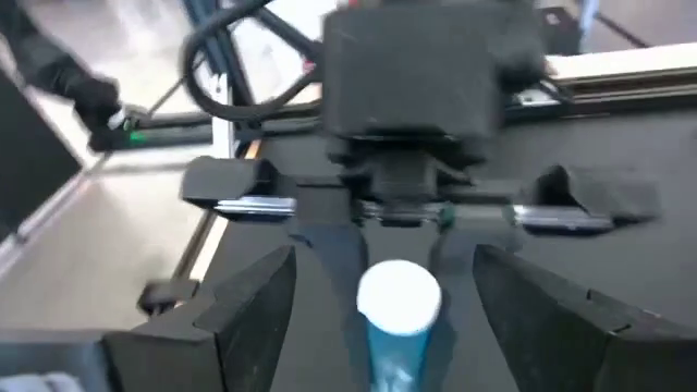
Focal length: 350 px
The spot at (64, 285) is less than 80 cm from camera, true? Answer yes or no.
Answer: no
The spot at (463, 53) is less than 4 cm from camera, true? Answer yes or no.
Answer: no
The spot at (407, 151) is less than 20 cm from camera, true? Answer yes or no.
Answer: yes
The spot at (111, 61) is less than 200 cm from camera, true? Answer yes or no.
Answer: no
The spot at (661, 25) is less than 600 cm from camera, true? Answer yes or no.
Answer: yes
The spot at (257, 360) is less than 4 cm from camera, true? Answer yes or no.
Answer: no
